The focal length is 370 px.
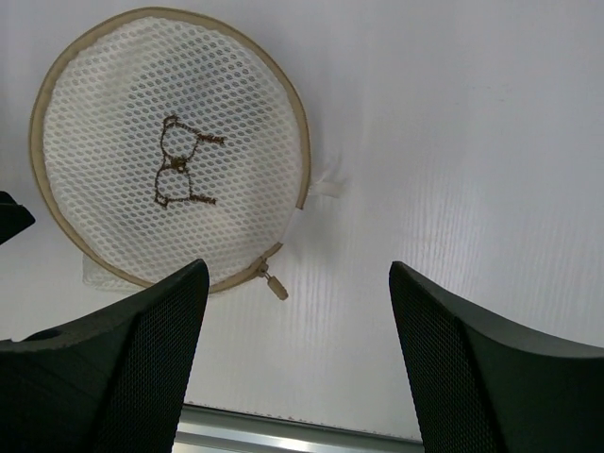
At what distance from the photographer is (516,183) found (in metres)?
0.259

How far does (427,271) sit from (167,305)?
211 mm

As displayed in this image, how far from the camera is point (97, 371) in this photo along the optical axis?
0.232ft

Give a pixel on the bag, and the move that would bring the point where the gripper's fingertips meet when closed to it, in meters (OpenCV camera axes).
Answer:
(171,152), offset (-0.076, -0.062, 0.070)

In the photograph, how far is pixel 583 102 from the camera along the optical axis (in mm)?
250

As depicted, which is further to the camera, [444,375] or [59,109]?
[59,109]

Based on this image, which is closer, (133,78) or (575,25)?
(133,78)

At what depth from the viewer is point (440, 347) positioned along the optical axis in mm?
95

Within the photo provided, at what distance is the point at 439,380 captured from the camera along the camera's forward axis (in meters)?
0.095

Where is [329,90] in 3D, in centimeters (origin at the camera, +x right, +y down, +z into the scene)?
(1.9, -9.9, 26.8)

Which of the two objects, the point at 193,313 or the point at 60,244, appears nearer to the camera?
the point at 193,313

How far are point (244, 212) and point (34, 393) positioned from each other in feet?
0.563

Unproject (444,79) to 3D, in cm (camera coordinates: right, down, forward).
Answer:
(10.0, -10.3, 25.8)

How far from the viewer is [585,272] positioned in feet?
0.850

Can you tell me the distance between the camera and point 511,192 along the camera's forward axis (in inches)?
10.24

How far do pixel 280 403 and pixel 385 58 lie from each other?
0.897 feet

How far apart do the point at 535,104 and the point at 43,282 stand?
406 mm

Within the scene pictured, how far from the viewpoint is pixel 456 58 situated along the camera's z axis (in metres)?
0.257
